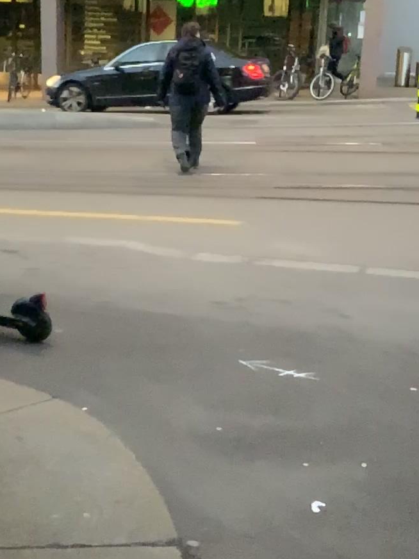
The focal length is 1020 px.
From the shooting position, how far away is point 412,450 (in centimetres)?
391

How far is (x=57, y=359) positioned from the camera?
4.83 meters

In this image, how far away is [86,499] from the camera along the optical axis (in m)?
3.45

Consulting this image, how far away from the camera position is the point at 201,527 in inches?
130

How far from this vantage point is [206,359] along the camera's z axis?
4896mm
